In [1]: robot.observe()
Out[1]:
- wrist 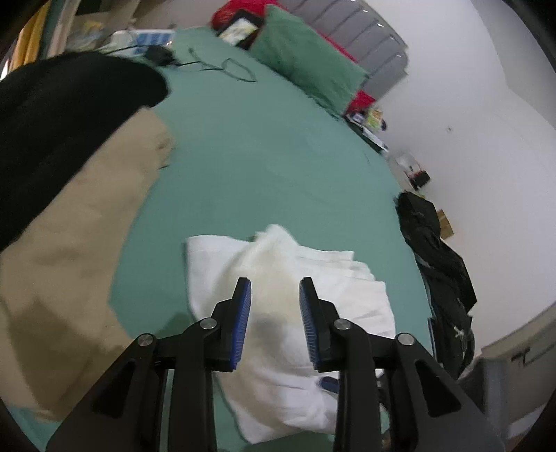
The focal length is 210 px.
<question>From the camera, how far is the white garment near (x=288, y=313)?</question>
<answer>around 19.3 centimeters</answer>
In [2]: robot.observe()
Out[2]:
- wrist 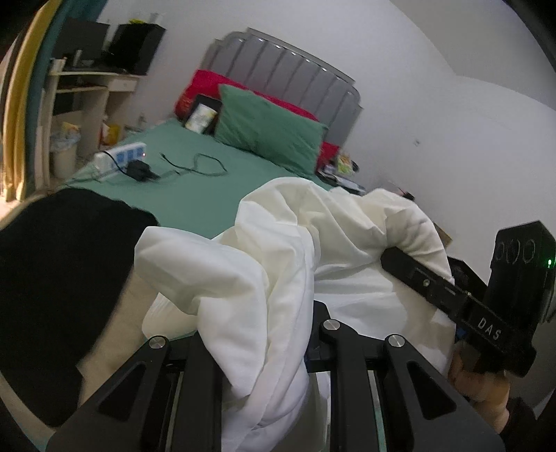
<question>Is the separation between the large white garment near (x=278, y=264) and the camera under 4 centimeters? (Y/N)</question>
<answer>N</answer>
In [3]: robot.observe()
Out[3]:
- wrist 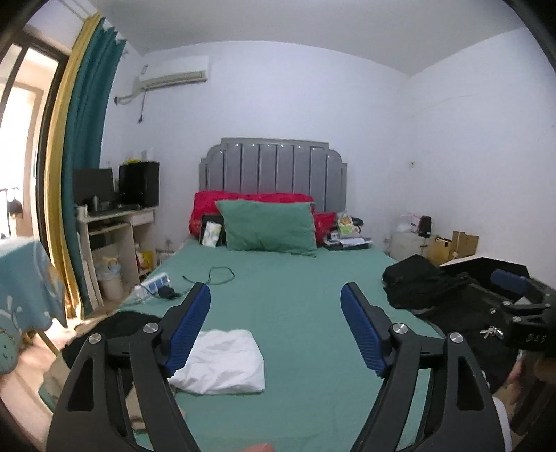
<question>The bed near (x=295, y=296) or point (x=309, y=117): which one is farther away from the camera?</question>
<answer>point (x=309, y=117)</answer>
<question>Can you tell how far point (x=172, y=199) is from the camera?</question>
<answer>around 207.4 centimeters</answer>
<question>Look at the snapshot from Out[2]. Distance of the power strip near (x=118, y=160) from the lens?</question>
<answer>around 45.7 centimeters</answer>
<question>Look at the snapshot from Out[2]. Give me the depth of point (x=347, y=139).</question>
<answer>around 199.3 centimeters</answer>
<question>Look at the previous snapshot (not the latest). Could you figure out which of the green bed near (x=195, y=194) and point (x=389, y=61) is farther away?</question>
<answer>point (x=389, y=61)</answer>
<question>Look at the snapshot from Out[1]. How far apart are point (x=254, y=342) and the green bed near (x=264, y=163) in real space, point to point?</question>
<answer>around 28.7 centimeters</answer>
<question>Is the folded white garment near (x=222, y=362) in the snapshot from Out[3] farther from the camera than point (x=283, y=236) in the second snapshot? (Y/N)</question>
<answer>Y</answer>
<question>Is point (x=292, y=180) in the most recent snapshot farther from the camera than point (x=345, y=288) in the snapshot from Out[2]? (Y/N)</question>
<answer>Y</answer>
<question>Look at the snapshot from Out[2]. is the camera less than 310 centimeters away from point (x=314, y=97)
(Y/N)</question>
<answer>Y</answer>
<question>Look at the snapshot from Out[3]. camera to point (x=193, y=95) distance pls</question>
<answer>around 189.6 centimeters</answer>
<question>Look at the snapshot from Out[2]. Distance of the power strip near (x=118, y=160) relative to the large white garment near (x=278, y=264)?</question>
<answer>around 60.4 centimeters</answer>
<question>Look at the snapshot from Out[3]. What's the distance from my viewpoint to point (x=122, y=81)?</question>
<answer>around 154.6 centimeters</answer>
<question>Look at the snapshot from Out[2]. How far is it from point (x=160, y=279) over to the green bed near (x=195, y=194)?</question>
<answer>around 54.7 centimeters</answer>
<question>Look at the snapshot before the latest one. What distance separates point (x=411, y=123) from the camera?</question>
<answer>around 195.5 centimeters</answer>
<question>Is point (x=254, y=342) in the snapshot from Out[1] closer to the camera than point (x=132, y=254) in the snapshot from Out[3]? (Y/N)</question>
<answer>Y</answer>
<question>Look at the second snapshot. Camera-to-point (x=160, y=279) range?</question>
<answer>around 7.7 centimeters</answer>
